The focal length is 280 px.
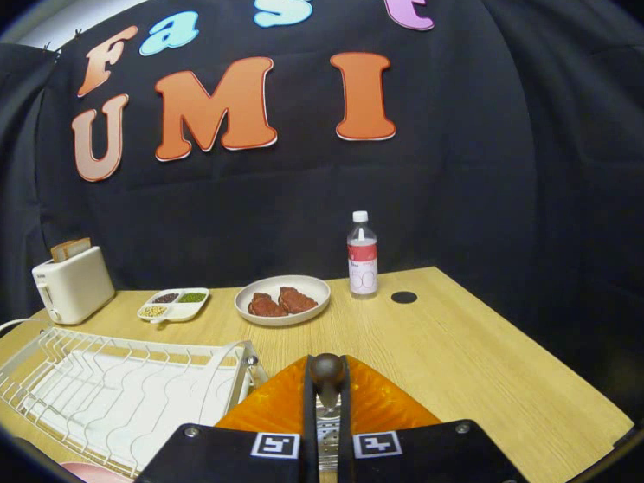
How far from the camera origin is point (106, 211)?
2.209 ft

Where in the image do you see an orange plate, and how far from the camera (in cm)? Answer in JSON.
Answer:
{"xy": [378, 403], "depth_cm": 9.1}

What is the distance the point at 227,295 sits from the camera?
591 millimetres

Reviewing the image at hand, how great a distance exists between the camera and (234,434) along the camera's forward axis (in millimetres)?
64

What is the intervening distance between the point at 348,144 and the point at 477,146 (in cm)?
34.6

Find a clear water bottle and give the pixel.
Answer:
[362, 256]

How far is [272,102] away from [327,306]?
21.76 inches

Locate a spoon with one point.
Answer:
(327, 370)

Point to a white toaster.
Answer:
(73, 284)

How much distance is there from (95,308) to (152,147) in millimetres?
497

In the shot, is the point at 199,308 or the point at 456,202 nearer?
the point at 199,308

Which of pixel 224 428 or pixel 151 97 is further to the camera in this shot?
pixel 151 97

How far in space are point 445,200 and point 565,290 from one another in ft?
1.529

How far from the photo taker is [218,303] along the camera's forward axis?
552 millimetres

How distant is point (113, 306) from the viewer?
53.1 cm

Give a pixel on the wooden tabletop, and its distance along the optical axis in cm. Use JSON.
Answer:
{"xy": [499, 388], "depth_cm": 24.3}

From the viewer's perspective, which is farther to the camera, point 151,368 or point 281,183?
point 281,183

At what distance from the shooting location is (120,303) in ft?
1.806

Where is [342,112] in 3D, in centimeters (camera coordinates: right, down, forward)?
(4.8, -35.8, 61.8)

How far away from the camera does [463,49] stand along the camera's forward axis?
1.787 ft

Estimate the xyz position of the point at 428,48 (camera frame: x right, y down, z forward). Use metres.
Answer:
(0.288, -0.608, 0.562)

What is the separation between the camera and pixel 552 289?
23.86 inches

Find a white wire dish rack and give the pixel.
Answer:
(117, 396)
